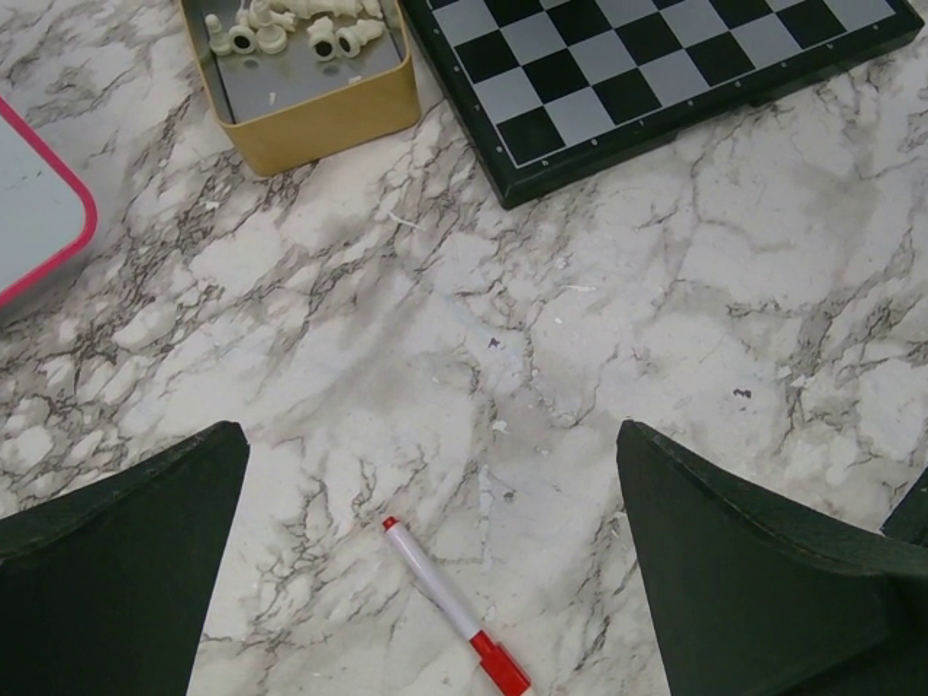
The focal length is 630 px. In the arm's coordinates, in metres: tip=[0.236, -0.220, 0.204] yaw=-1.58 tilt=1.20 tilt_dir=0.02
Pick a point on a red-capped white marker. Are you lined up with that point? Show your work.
Red-capped white marker: pixel (447, 601)
Spot straight below the gripper: (464, 509)
Offset right in the image ≈ -0.009 m
Offset up in the image ≈ -0.044 m
Image right, in the arm's axes = (cos(yaw), sin(yaw)) = (cos(-1.58), sin(-1.58)) = (-0.009, -1.000)
Image up, in the arm's axes = (-sin(yaw), cos(yaw)) = (1.000, -0.009)
Move = offset right × image right + offset up × image up = -0.009 × (-0.009, -1.000) + (-0.044) × (1.000, -0.009) = (-0.044, 0.009) m
New position = tip + move = (0.236, -0.220) + (-0.044, 0.009) = (0.192, -0.211) m
Distance to move = √((-0.044)² + 0.009²) = 0.045 m
Lined up (within 0.02 m)? 0.045 ≥ 0.02, so no
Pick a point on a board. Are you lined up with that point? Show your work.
Board: pixel (579, 79)
Spot straight below the gripper: (464, 509)
Offset right in the image ≈ 0.071 m
Offset up in the image ≈ 0.251 m
Image right, in the arm's axes = (cos(yaw), sin(yaw)) = (cos(-1.58), sin(-1.58)) = (-0.009, -1.000)
Image up, in the arm's axes = (-sin(yaw), cos(yaw)) = (1.000, -0.009)
Move = offset right × image right + offset up × image up = 0.071 × (-0.009, -1.000) + 0.251 × (1.000, -0.009) = (0.250, -0.073) m
New position = tip + move = (0.236, -0.220) + (0.250, -0.073) = (0.486, -0.293) m
Distance to move = √(0.250² + (-0.073)²) = 0.260 m
Lined up (within 0.02 m)? 0.260 ≥ 0.02, so no
